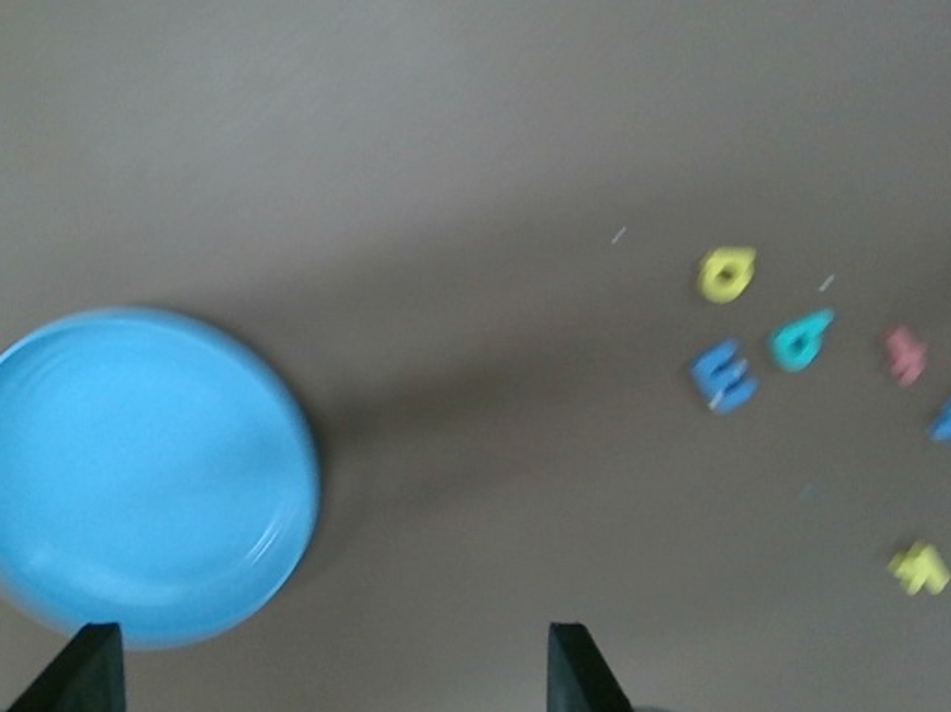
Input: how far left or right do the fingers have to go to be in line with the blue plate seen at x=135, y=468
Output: left 13.1 cm
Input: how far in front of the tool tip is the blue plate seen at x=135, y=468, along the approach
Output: 24.6 cm
